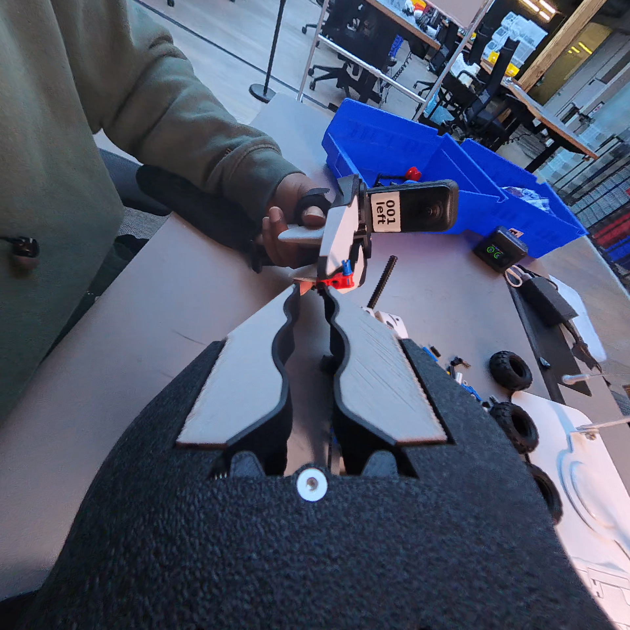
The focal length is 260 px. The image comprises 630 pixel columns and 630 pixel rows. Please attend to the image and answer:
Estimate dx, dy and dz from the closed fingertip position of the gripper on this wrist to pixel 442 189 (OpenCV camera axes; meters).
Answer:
(0.113, -0.097, 0.082)

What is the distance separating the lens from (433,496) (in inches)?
1.97

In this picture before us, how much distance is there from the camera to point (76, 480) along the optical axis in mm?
166

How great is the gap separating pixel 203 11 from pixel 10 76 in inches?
152.65

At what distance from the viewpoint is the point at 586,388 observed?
1.470ft

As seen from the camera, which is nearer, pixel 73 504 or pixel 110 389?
pixel 73 504

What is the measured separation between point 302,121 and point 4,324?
61.4 centimetres

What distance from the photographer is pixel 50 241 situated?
187mm

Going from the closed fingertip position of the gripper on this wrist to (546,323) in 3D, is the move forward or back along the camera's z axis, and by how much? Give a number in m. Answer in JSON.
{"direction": "forward", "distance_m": 0.362}

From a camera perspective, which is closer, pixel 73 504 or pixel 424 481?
pixel 424 481

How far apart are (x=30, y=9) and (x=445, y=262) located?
0.537m

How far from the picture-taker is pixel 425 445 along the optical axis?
0.207 feet

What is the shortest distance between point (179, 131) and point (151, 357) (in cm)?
24.0

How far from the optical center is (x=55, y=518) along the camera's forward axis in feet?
0.508

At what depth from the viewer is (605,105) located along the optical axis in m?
4.180

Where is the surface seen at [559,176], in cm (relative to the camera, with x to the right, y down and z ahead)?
(421.8, -239.6, 455.7)

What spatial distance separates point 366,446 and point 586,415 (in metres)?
0.542

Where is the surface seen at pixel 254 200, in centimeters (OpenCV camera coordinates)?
(-6.8, -12.9, 29.7)

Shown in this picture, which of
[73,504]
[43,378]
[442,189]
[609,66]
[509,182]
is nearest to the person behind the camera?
[73,504]

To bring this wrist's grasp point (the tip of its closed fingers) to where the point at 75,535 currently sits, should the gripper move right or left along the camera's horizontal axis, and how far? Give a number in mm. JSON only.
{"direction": "left", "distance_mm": 44}

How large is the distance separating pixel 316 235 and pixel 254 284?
0.130 meters

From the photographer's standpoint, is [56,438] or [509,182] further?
[509,182]

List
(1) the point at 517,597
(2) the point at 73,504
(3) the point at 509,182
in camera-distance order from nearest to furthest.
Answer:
(1) the point at 517,597 < (2) the point at 73,504 < (3) the point at 509,182

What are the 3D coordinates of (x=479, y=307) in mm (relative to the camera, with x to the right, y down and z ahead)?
(282, -12, 452)

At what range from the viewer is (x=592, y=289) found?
2.771 meters

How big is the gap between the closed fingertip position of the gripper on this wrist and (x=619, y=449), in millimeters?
555

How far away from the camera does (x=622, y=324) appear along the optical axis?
2.582 m
